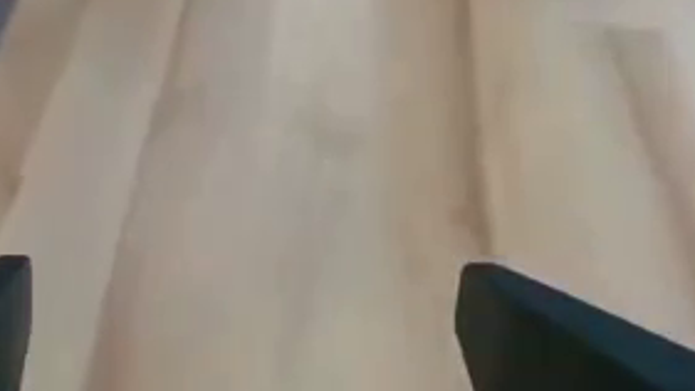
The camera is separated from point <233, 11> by 38 centimetres.
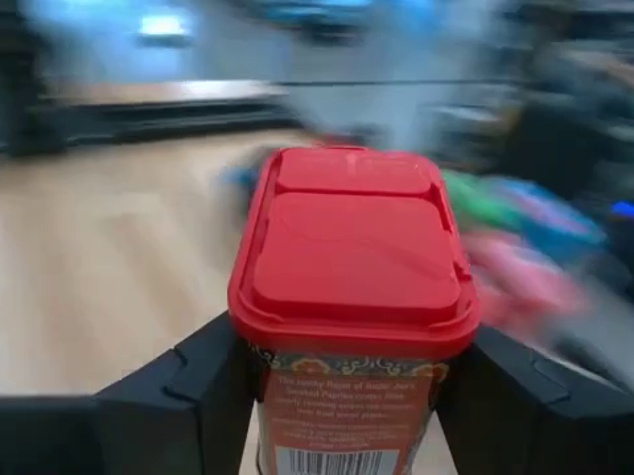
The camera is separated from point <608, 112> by 243 centimetres.
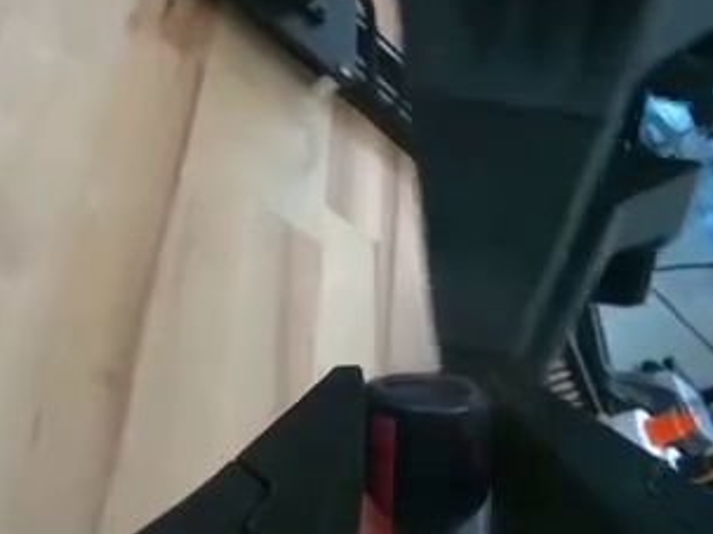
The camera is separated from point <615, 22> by 11 centimetres.
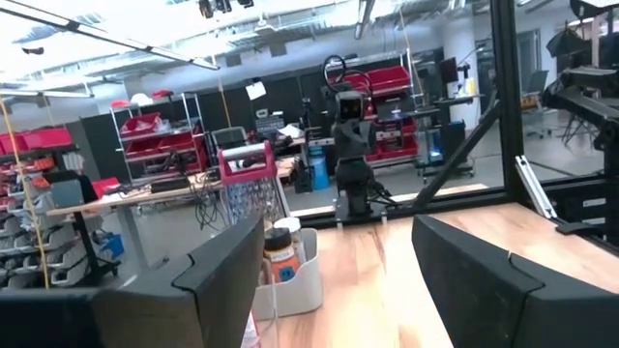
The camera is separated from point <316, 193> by 391 centimetres.
